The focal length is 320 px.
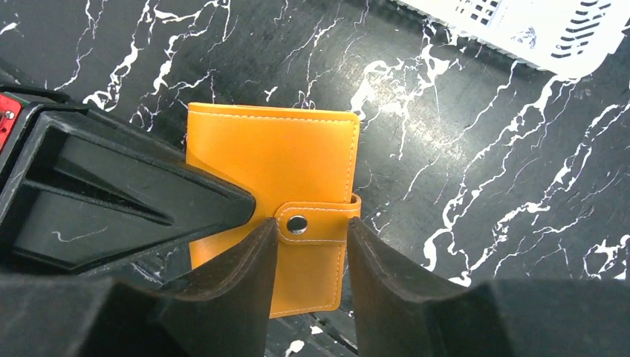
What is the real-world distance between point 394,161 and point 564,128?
15.5 centimetres

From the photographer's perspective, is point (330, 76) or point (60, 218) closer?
point (60, 218)

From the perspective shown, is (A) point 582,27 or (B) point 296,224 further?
(A) point 582,27

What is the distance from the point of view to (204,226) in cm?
13.8

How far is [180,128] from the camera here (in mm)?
310

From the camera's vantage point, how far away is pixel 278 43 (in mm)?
290

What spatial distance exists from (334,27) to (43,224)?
255 mm

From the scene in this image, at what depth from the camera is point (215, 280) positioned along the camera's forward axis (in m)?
0.077

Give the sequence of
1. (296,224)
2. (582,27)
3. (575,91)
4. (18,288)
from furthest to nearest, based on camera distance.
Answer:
(575,91), (582,27), (296,224), (18,288)

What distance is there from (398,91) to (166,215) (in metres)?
0.231

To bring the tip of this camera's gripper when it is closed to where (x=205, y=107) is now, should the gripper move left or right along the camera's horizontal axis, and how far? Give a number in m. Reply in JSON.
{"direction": "left", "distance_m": 0.043}

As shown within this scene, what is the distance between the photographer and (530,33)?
262mm

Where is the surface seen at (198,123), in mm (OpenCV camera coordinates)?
(-48, -24, 133)

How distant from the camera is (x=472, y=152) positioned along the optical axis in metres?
0.298

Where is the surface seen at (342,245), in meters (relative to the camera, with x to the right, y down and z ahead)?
(0.013, 0.032, 0.161)

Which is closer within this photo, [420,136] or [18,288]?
[18,288]

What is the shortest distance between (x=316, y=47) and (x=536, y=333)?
0.293 metres

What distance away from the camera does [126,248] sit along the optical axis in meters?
0.130

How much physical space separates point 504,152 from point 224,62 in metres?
0.271

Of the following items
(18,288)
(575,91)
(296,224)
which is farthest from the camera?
(575,91)

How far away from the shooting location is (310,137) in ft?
0.471

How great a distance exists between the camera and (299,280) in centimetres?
16.2

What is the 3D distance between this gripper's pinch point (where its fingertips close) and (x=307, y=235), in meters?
0.008

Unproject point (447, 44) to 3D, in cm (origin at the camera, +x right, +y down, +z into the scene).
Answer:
(11.6, -12.0, 28.2)

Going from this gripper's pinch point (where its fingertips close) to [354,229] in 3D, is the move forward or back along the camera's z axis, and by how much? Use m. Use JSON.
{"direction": "back", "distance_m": 0.023}

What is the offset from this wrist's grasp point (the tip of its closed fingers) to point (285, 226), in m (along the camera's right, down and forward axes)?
(-0.012, 0.002, 0.001)
